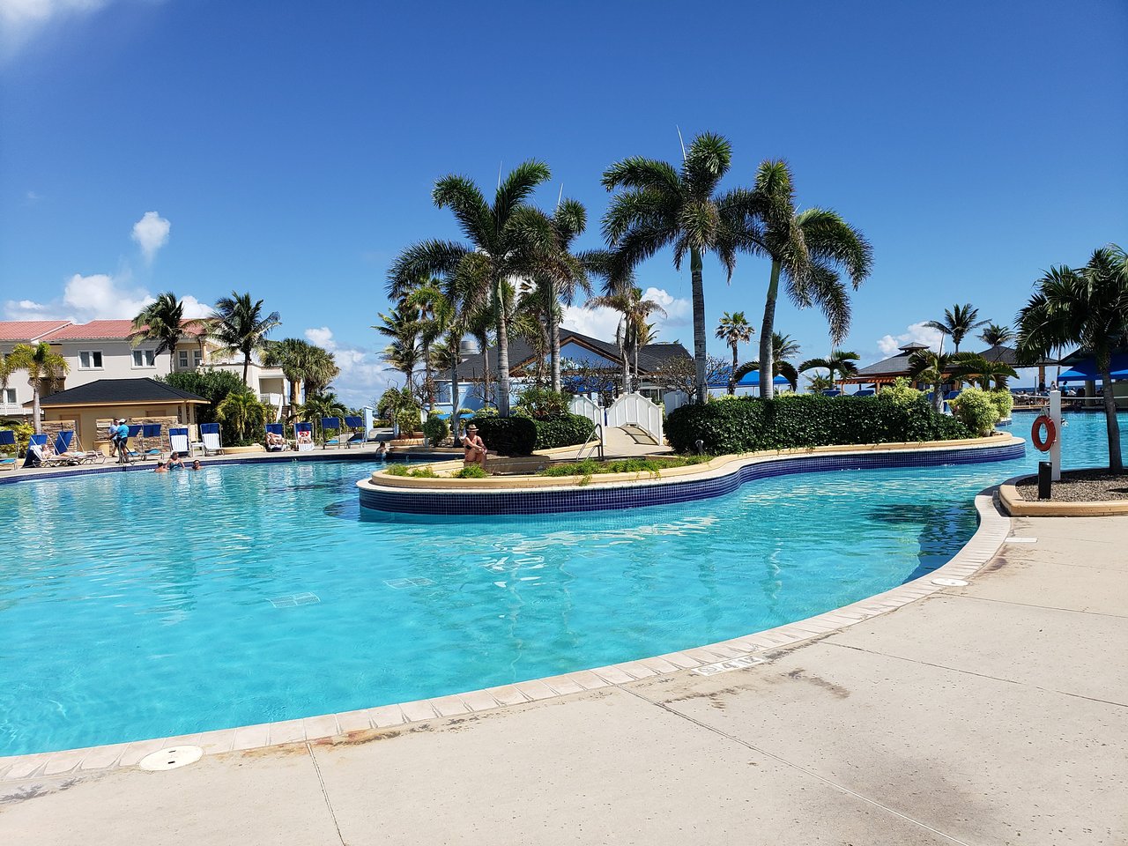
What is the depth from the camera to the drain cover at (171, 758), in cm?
349.4
